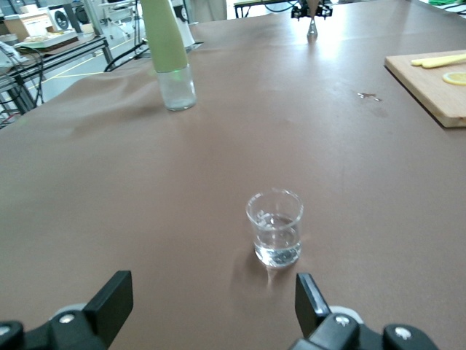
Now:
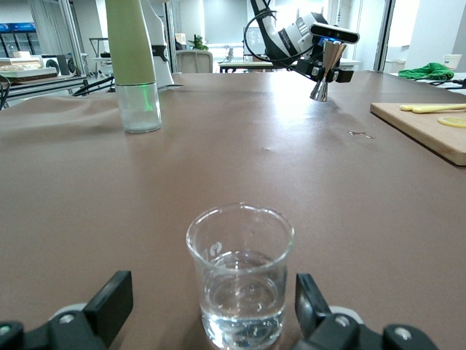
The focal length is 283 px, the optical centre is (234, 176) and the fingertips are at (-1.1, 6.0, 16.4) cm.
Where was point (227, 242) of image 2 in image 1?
[266, 209]
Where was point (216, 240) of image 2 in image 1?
[260, 209]
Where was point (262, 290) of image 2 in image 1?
[288, 234]
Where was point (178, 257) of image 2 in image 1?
[233, 215]
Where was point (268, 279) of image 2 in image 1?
[291, 228]
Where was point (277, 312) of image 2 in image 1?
[297, 244]
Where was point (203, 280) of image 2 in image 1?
[254, 230]
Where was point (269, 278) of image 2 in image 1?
[291, 228]
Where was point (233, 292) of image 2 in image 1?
[271, 236]
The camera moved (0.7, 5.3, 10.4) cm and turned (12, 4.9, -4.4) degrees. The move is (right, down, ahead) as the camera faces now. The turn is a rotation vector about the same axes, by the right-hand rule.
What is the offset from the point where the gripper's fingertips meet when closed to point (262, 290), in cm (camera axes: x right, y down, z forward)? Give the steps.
In image 1: (288, 234)
Lens distortion: small, but the point shifts too little to triangulate reliably
Estimated depth ≈ 15.3 cm
Right of the camera = (x - centre x) · depth / focal length = (262 - 234) · 15.3 / 283 = 1.5 cm
Down from the camera = (y - centre y) · depth / focal length = (290 - 176) · 15.3 / 283 = 6.2 cm
From the fingertips = (right, down, depth) - fingertips = (1.5, 6.2, 15.3) - (-1.1, 6.0, 16.4) = (2.6, 0.2, -1.1) cm
If I closed now, would that point be between the fingertips? maybe
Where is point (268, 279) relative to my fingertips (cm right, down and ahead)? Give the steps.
In image 1: (291, 228)
Lens distortion: small
With the camera's turn undone = (291, 228) rotated by (-12, -4.9, 4.4) degrees = (262, 295)
Parallax in y = 295 - 279 = 16 px
Pixels from centre = 295 - 176 = 119 px
Depth = (focal length · move down - pixels from centre · move ahead) / parallax = (283 · 5.3 - 119 · 10.4) / 16 = (1499.9 - 1237.6) / 16 = 262.3 / 16 = 16.4 cm
Right of the camera = (x - centre x) · depth / focal length = (268 - 234) · 16.4 / 283 = 2.0 cm
Down from the camera = (y - centre y) · depth / focal length = (279 - 176) · 16.4 / 283 = 6.0 cm
From the fingertips = (right, down, depth) - fingertips = (2.0, 6.0, 16.4) - (-1.1, 6.0, 16.4) = (3.1, 0.0, 0.0) cm
If I closed now, would that point be between the fingertips? maybe
